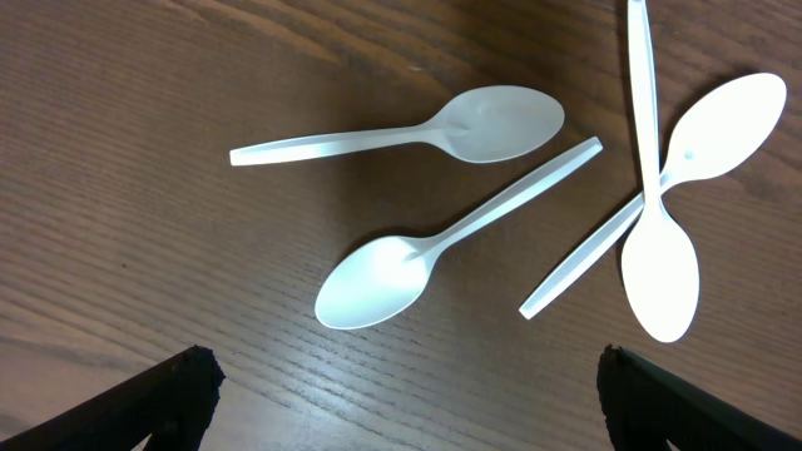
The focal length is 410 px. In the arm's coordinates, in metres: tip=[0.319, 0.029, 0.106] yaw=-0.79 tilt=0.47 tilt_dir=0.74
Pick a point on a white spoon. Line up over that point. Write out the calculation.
White spoon: pixel (728, 123)
Where the gripper would land: (397, 296)
Gap right in the image ≈ 0.165 m
Gap up in the image ≈ 0.088 m
Image right, in the arm's axes = (cos(yaw), sin(yaw)) = (cos(-0.79), sin(-0.79)) = (0.704, -0.710)
Image up, in the arm's axes = (-sin(yaw), cos(yaw)) = (0.710, 0.704)
Move = gap right × image right + gap up × image up = 0.165 × (0.704, -0.710) + 0.088 × (0.710, 0.704) = (0.179, -0.055) m
Goal = tip + move = (0.319, 0.029) + (0.179, -0.055) = (0.498, -0.026) m
Length of the move = √(0.179² + (-0.055)²) = 0.187 m
Lined up before moving (within 0.02 m)? 0.187 ≥ 0.02, so no
